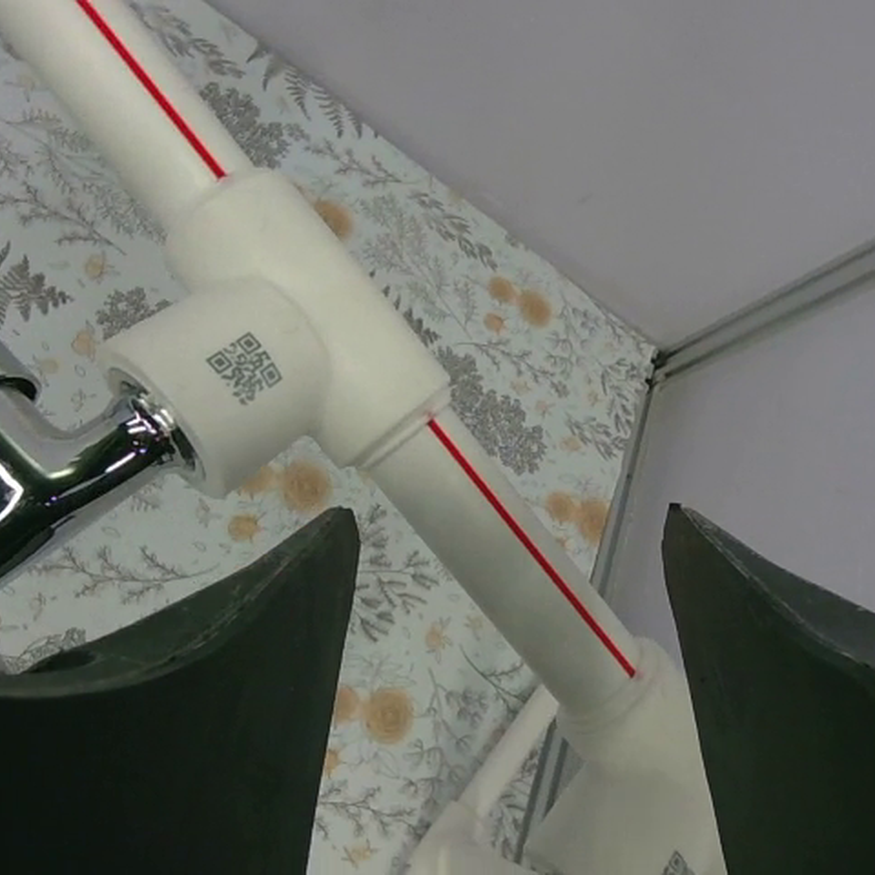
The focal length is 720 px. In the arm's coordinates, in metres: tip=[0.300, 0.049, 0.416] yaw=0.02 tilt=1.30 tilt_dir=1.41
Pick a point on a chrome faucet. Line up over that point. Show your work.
Chrome faucet: pixel (26, 483)
Spot straight below the gripper: (181, 651)
Offset right in the picture ≈ -0.086 m
Offset up in the picture ≈ 0.002 m
Picture right, in the arm's axes = (cos(yaw), sin(yaw)) = (cos(0.02), sin(0.02)) = (1.000, 0.020)
Picture up, in the arm's axes = (-sin(yaw), cos(yaw)) = (-0.020, 1.000)
Move = offset right * picture right + offset up * picture up = -0.086 * (1.000, 0.020) + 0.002 * (-0.020, 1.000) = (-0.086, 0.000) m
Target = tip + move = (0.300, 0.049) + (-0.086, 0.000) = (0.214, 0.049) m
Distance to move = sqrt((-0.086)^2 + 0.000^2) = 0.086 m
Lined up before moving (within 0.02 m)? 0.086 >= 0.02, so no
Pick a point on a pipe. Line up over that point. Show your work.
Pipe: pixel (92, 50)
Spot straight below the gripper: (181, 651)
Offset right in the picture ≈ -0.092 m
Offset up in the picture ≈ 0.092 m
Picture right, in the arm's axes = (cos(yaw), sin(yaw)) = (cos(0.02), sin(0.02)) = (1.000, 0.020)
Picture up, in the arm's axes = (-sin(yaw), cos(yaw)) = (-0.020, 1.000)
Move = offset right * picture right + offset up * picture up = -0.092 * (1.000, 0.020) + 0.092 * (-0.020, 1.000) = (-0.094, 0.090) m
Target = tip + move = (0.300, 0.049) + (-0.094, 0.090) = (0.206, 0.139) m
Distance to move = sqrt((-0.094)^2 + 0.090^2) = 0.130 m
Lined up before moving (within 0.02 m)? 0.130 >= 0.02, so no
